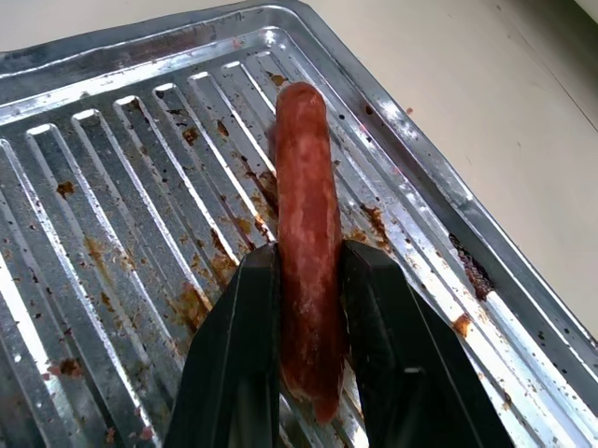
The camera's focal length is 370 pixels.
depth at the tray at (113,234) - 10.9 cm
pixel (459,115) or the reddish-brown sausage at (306,215) in front - The reddish-brown sausage at (306,215)
estimated 3D distance, pixel (54,370) to the tray at (113,234) - 3.8 cm
depth to pixel (80,65) - 12.2 cm
depth reading for pixel (303,226) - 9.4 cm
depth offset pixel (170,150) relative to pixel (54,370) - 3.2 cm
